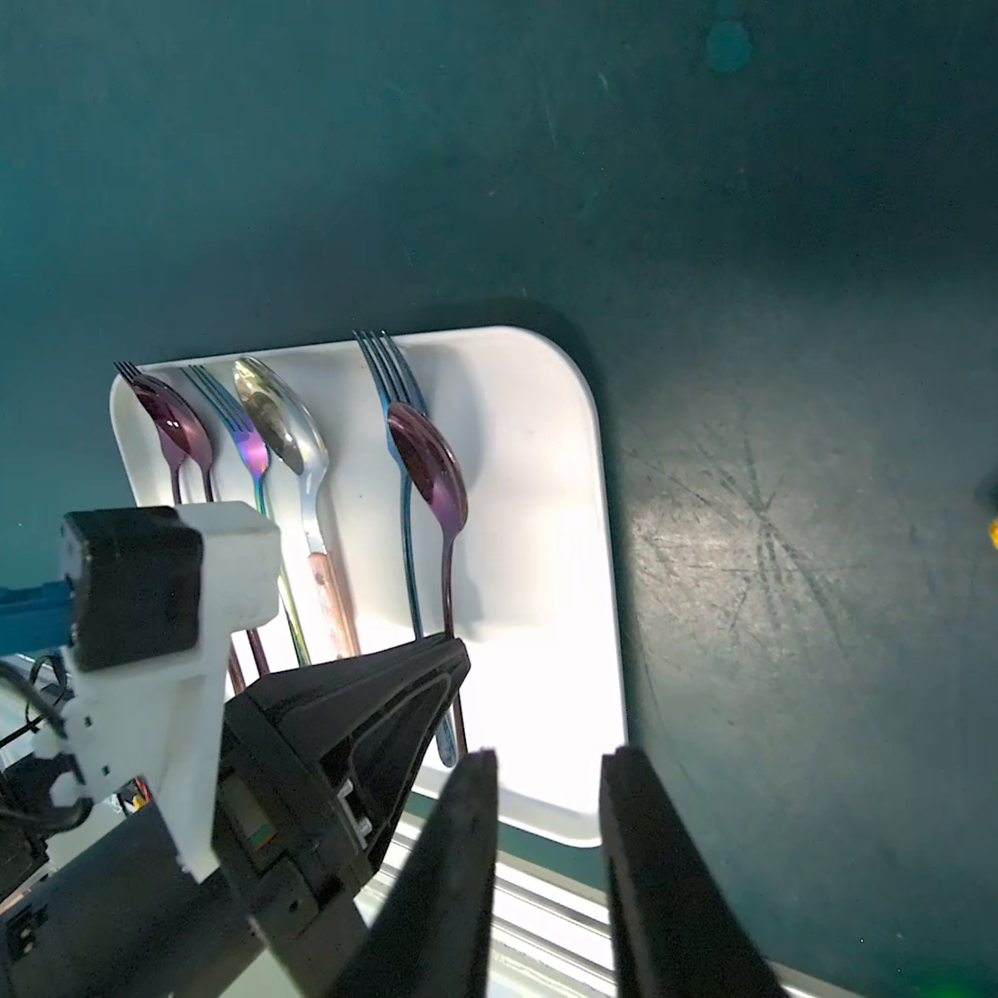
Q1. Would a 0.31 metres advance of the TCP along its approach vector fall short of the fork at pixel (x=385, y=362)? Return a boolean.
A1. False

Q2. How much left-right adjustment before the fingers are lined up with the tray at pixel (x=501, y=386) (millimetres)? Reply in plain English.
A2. The sideways correction needed to align the end effector with the tray at pixel (x=501, y=386) is 19 millimetres left.

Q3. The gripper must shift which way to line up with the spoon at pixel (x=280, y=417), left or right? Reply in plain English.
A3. Compared with the jaws, the spoon at pixel (x=280, y=417) is off to the left.

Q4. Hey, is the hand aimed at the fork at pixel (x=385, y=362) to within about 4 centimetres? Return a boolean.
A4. False

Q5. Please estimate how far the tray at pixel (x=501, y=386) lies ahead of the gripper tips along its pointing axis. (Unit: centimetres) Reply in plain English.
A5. For the fingertips to be even with the tray at pixel (x=501, y=386), the arm must advance 15.1 centimetres.

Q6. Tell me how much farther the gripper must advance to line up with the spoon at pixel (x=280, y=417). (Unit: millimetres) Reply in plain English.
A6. Along where the gripper points, the separation between its tips and the spoon at pixel (x=280, y=417) is 182 millimetres.

